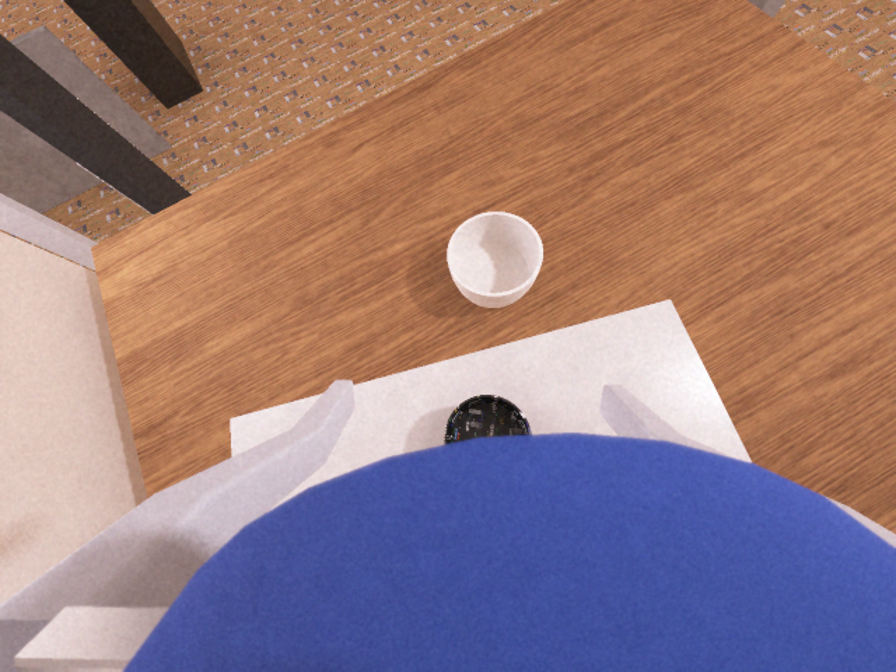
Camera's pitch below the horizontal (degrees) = 72 deg
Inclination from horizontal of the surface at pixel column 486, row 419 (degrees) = 0 deg
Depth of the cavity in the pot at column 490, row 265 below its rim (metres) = 0.060 m
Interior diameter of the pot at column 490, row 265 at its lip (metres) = 0.120 m
